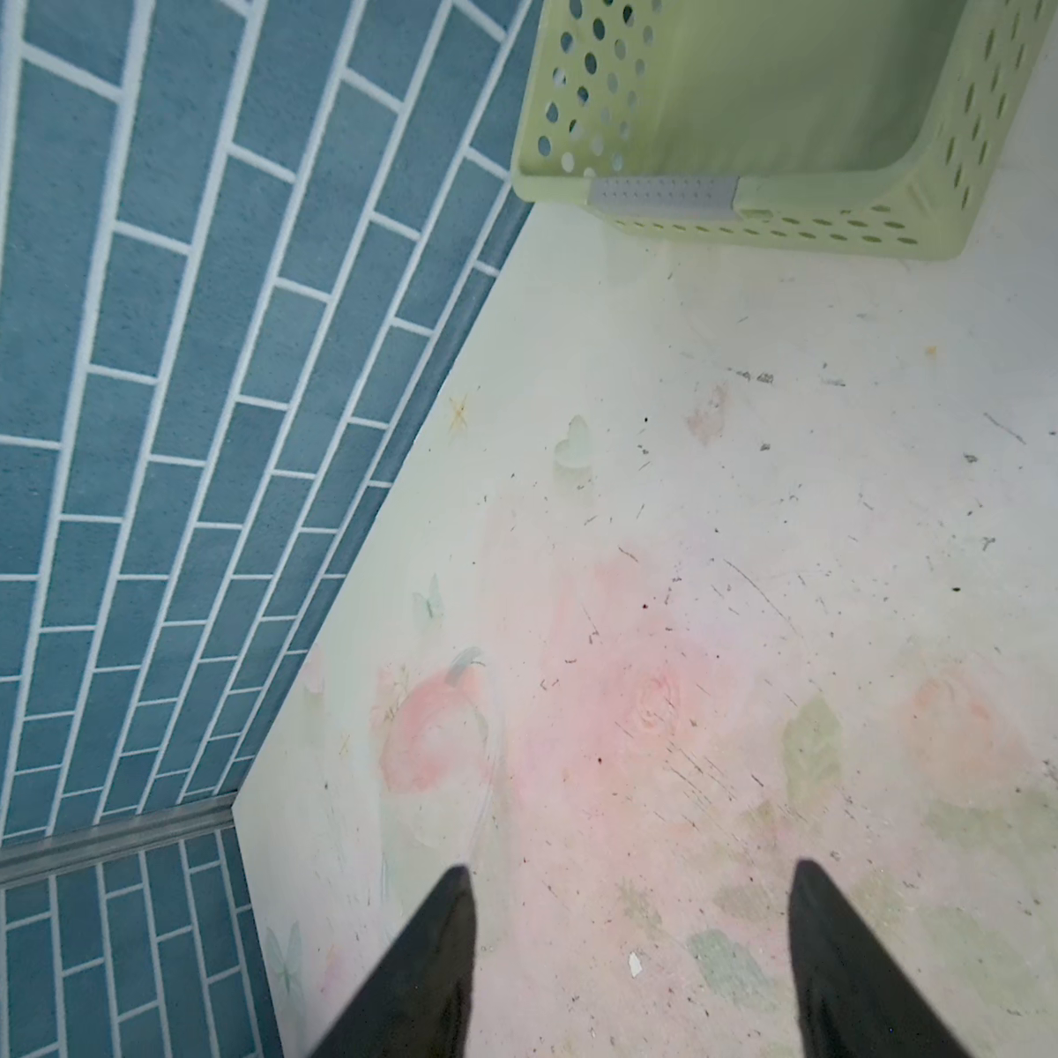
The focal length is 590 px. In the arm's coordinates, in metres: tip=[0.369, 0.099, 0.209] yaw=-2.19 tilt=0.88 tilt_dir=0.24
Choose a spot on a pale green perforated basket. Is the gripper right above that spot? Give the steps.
Pale green perforated basket: pixel (770, 122)
Where the gripper would land: (951, 706)
Gap right in the image: about -0.072 m
Gap up in the image: about 0.264 m
Image right, in the arm's axes = (cos(yaw), sin(yaw)) = (cos(-2.19), sin(-2.19)) = (-0.580, -0.814)
Image up, in the arm's axes = (-sin(yaw), cos(yaw)) = (0.814, -0.580)
Move = gap right * image right + gap up * image up = -0.072 * (-0.580, -0.814) + 0.264 * (0.814, -0.580) = (0.257, -0.095) m
Target = tip + move = (0.369, 0.099) + (0.257, -0.095) = (0.626, 0.004) m
Length of the move = sqrt(0.257^2 + (-0.095)^2) = 0.274 m
Lined up (within 0.02 m)? 0.274 >= 0.02, so no
